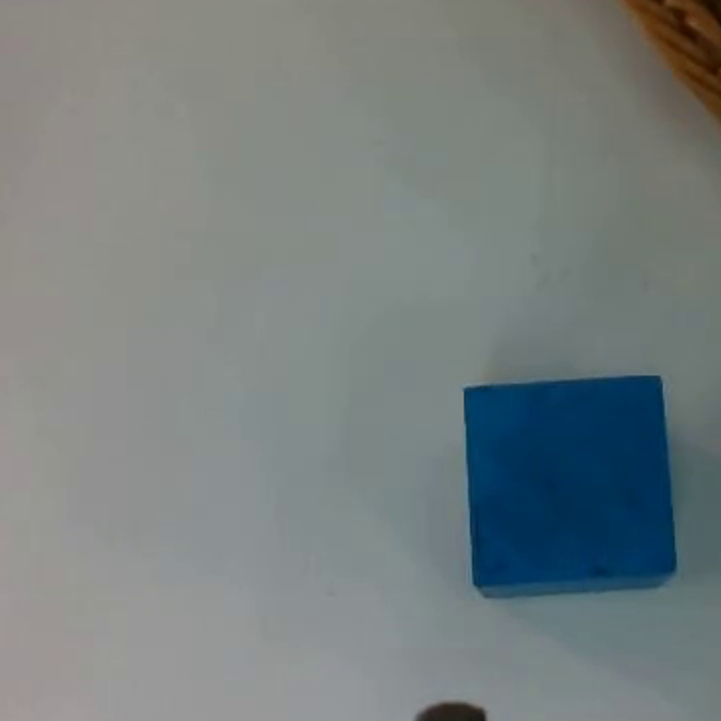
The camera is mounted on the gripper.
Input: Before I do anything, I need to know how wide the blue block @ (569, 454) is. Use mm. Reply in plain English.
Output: That'd be about 49 millimetres.
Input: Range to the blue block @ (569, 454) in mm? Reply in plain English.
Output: The camera is 302 millimetres from the blue block @ (569, 454).
